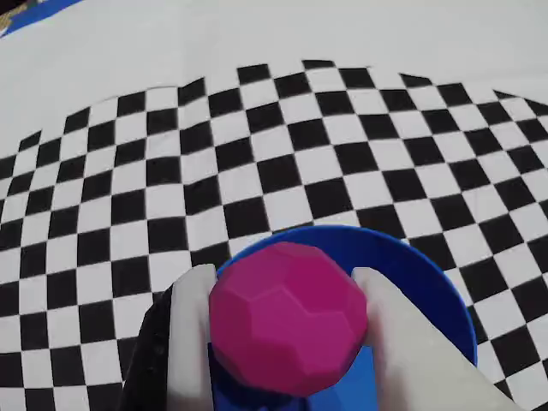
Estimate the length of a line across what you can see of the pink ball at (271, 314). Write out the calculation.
Real size ≈ 3.5 cm
Edge pixels: (210, 301), (364, 334)
Apparent size = √((364 − 210)² + (334 − 301)²) = 157 px
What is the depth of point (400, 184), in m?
0.232
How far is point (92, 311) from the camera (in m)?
0.192
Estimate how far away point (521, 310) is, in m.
0.189
